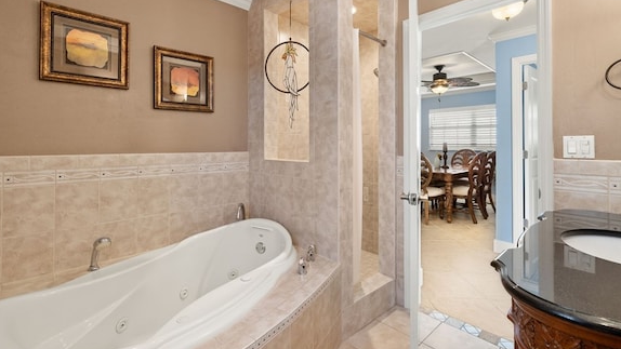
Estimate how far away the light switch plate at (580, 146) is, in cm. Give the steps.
Edge pixels: (563, 146), (595, 146)
Actual size ≈ 16.9 cm
Apparent size = 595 - 563 = 32 px
Focal length ≈ 280 px
Depth = focal length · actual size / apparent size = 280 · 16.9 / 32 = 147.9 cm
